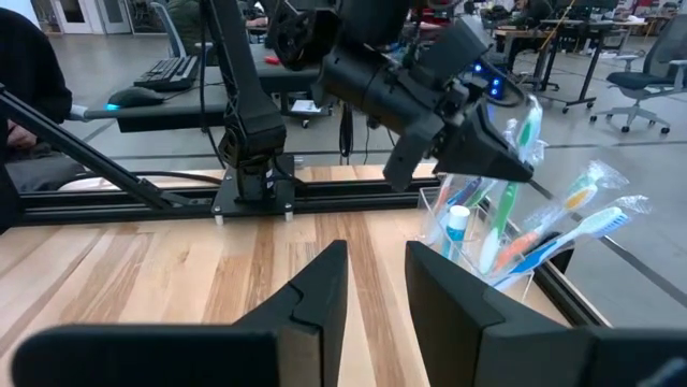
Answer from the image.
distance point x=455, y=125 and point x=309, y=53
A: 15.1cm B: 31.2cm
A
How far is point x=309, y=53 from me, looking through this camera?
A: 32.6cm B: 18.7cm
A
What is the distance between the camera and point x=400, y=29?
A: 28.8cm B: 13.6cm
A
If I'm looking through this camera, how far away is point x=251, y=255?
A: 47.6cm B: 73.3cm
A
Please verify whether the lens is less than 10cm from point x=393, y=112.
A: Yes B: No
B
